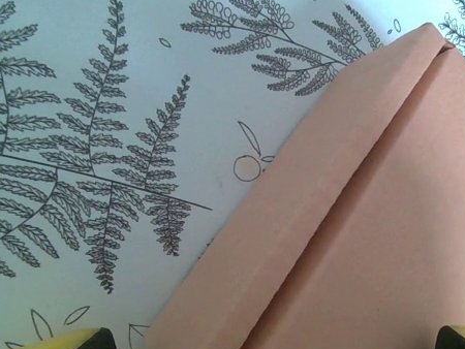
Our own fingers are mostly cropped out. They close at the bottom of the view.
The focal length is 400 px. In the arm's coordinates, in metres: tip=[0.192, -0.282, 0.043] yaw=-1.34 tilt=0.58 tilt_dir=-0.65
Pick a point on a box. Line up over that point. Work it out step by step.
Box: pixel (398, 259)
Where the gripper would land: (274, 346)
Offset right in the picture ≈ 0.024 m
Offset up in the picture ≈ 0.021 m
Picture right, in the arm's axes = (cos(yaw), sin(yaw)) = (cos(-1.34), sin(-1.34)) = (0.229, -0.973)
Picture up, in the arm's axes = (-sin(yaw), cos(yaw)) = (0.973, 0.229)
Move = offset right * picture right + offset up * picture up = 0.024 * (0.229, -0.973) + 0.021 * (0.973, 0.229) = (0.026, -0.019) m
New position = tip + move = (0.192, -0.282) + (0.026, -0.019) = (0.218, -0.301) m
Distance to move = sqrt(0.026^2 + (-0.019)^2) = 0.032 m
Lined up before moving (within 0.02 m)? 0.032 >= 0.02, so no
